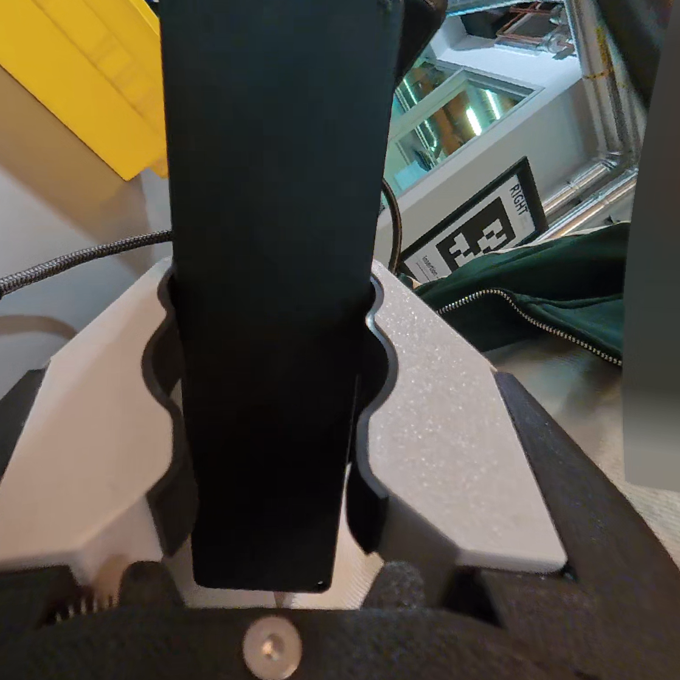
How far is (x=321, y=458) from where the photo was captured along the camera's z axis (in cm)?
13.0

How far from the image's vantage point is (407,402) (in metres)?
0.089

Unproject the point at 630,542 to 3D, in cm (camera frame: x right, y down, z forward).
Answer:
(3.7, 2.6, 7.1)

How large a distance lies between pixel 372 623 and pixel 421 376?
0.048 m

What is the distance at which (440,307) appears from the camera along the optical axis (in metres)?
0.374

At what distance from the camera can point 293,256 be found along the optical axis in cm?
10.8

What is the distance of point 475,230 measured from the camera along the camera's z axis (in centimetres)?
102.8

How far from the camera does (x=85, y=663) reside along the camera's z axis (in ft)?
0.157

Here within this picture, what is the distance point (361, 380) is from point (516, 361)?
9.97 inches

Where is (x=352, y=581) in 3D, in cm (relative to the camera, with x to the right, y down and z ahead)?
(0.5, 12.8, 27.2)

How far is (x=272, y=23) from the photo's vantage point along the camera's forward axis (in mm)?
88

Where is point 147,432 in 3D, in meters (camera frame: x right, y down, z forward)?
(-0.031, 0.015, 0.077)

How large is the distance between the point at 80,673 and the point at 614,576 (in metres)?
0.062

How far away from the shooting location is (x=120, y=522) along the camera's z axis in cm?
6.4

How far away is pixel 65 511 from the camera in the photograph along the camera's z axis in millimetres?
65
